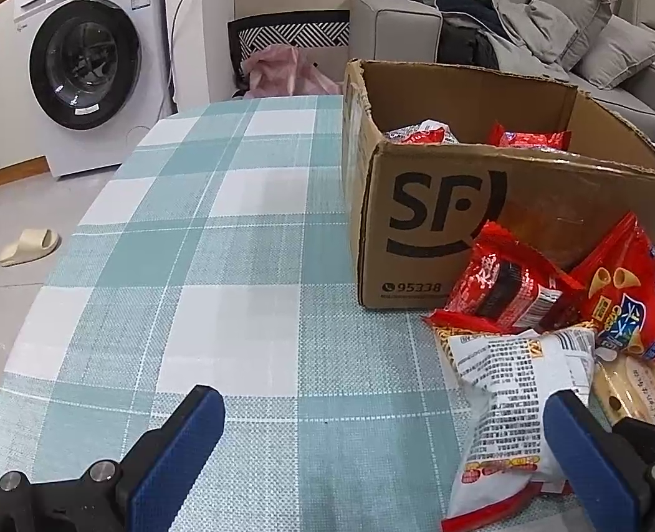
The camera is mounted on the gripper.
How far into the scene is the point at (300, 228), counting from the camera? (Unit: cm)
28.4 cm.
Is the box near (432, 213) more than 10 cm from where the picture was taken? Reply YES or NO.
YES.
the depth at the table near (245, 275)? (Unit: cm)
25.0 cm.
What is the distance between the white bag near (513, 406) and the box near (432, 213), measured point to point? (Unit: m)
0.093 m.
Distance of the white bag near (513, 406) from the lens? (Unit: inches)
4.9 in.
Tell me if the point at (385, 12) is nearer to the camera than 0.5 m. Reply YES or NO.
NO.
